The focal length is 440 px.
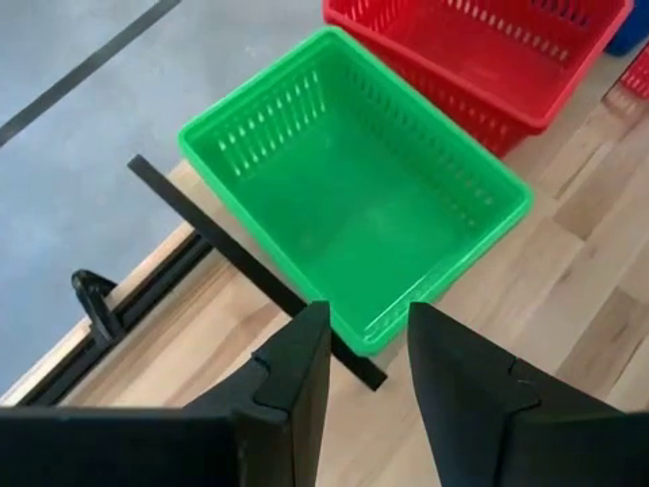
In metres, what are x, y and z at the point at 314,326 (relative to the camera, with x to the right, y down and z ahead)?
(-0.002, 0.017, 0.088)

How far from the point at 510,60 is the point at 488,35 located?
2.7 centimetres

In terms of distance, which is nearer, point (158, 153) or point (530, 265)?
point (530, 265)

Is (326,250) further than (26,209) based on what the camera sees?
No

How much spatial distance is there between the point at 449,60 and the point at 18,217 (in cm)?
160.7

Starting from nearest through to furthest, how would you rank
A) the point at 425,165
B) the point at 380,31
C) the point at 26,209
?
the point at 425,165
the point at 380,31
the point at 26,209

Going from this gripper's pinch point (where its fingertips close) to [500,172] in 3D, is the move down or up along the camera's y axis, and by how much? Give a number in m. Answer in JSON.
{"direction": "up", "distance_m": 0.055}

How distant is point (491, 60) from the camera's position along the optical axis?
0.320 meters

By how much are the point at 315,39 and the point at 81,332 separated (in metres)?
0.339

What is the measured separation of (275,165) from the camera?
0.293 metres

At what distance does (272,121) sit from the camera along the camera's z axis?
27.2cm

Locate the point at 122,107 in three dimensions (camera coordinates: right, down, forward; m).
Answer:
(-0.735, -0.494, 1.610)

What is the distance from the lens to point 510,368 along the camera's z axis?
0.228 ft

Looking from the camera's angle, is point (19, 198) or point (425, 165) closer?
point (425, 165)

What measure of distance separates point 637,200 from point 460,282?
8.01 inches

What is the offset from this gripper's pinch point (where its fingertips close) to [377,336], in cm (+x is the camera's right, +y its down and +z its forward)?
(1.2, 2.3, 9.4)

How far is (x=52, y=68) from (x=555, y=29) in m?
1.932

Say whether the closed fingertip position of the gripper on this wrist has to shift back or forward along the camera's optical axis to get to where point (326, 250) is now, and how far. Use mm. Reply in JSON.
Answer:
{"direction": "forward", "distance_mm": 165}

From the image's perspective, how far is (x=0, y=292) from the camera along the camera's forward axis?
4.552 ft

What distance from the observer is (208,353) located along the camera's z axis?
41.2 centimetres

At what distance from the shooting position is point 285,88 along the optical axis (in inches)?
10.33

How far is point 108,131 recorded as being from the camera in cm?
157.6

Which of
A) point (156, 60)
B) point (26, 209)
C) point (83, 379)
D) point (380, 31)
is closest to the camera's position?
point (380, 31)

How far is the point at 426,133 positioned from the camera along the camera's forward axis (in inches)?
9.56

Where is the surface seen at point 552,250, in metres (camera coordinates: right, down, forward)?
(0.223, 0.007, 0.420)

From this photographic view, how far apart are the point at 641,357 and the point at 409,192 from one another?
0.936 ft

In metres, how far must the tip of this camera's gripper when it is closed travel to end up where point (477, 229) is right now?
0.171
